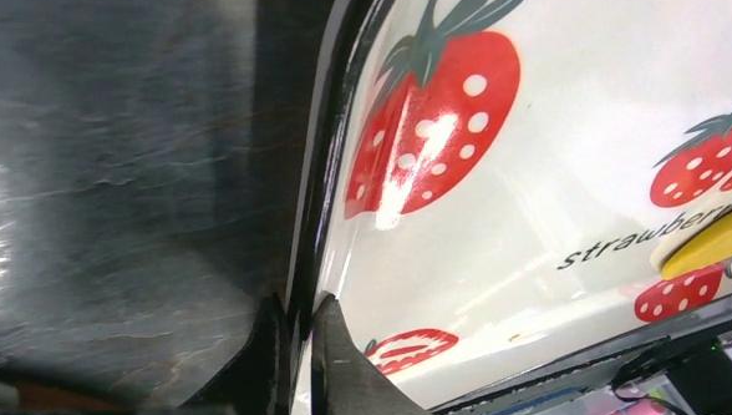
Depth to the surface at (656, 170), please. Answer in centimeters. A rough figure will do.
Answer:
about 19 centimeters
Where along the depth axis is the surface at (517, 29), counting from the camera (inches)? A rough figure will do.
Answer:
about 4 inches
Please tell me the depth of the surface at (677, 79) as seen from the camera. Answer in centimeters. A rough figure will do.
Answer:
about 15 centimeters
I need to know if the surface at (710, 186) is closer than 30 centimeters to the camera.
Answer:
yes
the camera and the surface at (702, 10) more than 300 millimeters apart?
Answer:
no
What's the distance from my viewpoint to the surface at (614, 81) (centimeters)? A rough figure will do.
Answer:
about 14 centimeters
